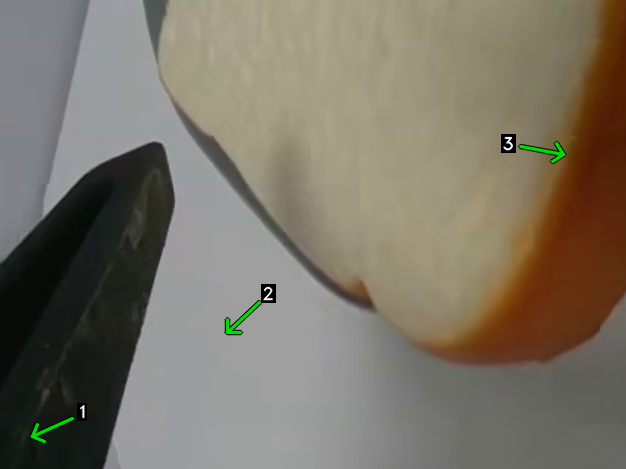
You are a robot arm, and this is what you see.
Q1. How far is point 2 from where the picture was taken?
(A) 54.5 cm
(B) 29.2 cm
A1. (B)

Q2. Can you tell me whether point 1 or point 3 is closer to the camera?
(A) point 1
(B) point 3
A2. (A)

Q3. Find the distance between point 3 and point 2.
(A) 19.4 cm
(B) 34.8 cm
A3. (A)

